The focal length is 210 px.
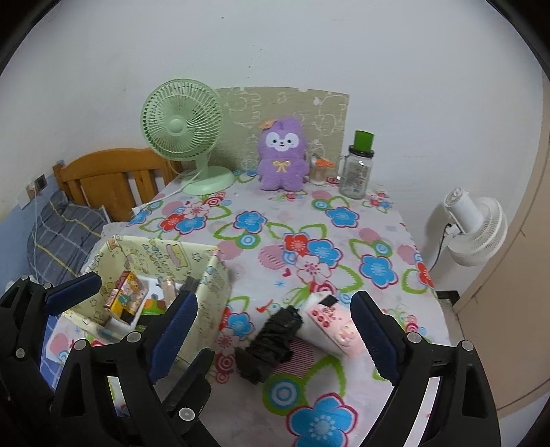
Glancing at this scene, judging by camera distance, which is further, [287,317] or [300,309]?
[300,309]

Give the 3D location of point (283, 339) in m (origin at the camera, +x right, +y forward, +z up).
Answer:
(0.013, 0.241, -0.129)

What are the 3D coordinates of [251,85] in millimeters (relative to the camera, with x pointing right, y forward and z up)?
(-65, 522, 453)

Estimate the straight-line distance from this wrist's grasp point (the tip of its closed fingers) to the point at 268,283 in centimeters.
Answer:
21.6

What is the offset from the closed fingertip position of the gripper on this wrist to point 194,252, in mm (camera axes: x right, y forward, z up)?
(-107, 139, 14)

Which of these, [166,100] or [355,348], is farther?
[166,100]

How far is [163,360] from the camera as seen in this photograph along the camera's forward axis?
6.7 centimetres

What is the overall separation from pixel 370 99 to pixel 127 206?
1.076 m

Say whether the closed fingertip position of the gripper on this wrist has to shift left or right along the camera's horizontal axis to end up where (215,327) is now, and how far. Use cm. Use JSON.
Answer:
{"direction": "left", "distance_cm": 7.6}

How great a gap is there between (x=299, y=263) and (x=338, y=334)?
0.161 meters

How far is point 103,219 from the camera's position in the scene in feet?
2.616

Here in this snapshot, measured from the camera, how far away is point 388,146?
581 millimetres

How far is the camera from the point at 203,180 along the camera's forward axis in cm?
59.1

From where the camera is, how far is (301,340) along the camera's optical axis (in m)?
0.265

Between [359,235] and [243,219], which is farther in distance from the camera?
[243,219]

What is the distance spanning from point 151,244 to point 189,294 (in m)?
0.214

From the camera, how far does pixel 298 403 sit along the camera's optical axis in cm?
19.6

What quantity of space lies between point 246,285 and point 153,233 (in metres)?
0.267

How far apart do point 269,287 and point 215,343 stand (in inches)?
4.92

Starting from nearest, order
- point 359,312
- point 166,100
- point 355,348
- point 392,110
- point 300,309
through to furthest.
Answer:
point 359,312, point 355,348, point 300,309, point 166,100, point 392,110

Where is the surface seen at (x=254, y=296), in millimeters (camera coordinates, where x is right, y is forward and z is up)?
(-29, 322, -95)

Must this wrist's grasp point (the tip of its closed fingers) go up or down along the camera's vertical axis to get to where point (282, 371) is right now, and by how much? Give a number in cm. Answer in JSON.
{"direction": "down", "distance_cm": 13.7}

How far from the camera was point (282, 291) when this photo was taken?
0.330 m

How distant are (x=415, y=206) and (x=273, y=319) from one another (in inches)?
29.38

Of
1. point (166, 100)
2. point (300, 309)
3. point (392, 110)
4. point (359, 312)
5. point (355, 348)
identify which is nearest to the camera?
point (359, 312)

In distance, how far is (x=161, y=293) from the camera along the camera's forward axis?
0.304 m

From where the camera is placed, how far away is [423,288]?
1.061 ft
